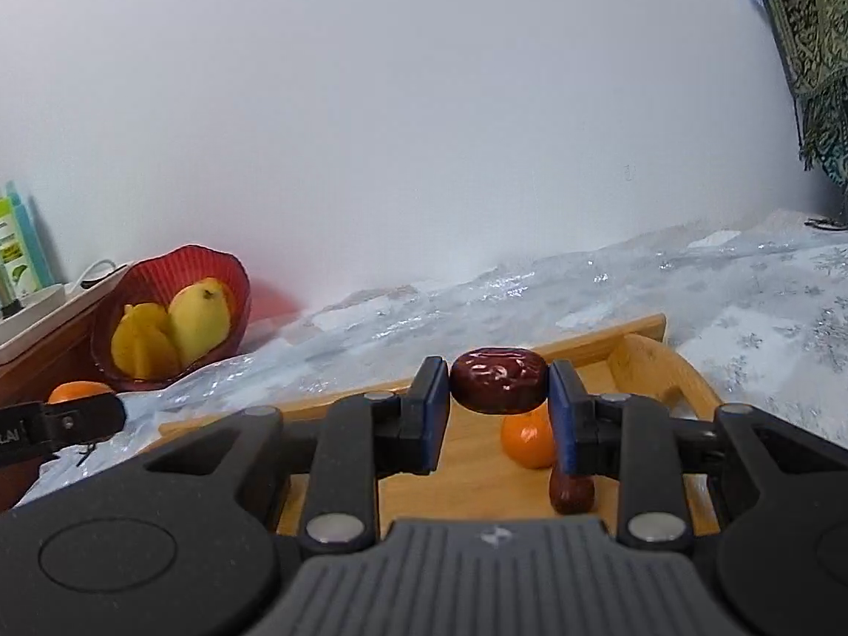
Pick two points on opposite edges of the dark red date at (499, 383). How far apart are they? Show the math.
Actual span ≈ 1.6 cm
Endpoints: (499, 347), (499, 413)
Span in the image = 413 − 347 = 66 px
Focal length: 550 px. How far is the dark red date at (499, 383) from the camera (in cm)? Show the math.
Distance from the camera = focal length × actual span ÷ span in the image = 550 × 1.6 ÷ 66 = 13.3 cm
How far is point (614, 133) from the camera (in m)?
0.642
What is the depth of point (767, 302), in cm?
37.3
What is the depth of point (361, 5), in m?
0.602
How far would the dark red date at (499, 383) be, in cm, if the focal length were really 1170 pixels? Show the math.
Distance from the camera = focal length × actual span ÷ span in the image = 1170 × 1.6 ÷ 66 = 28.4 cm
